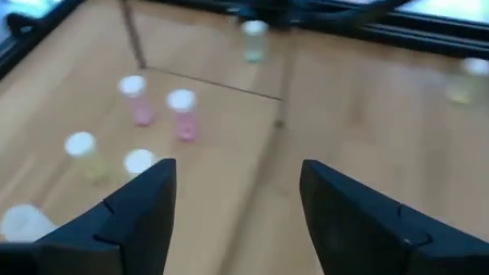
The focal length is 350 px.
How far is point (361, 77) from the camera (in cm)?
51.8
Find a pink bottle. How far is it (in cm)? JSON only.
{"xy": [132, 85], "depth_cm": 38.3}
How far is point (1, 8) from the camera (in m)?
2.269
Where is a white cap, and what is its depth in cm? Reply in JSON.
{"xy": [80, 141], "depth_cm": 33.8}
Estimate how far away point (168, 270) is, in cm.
31.7
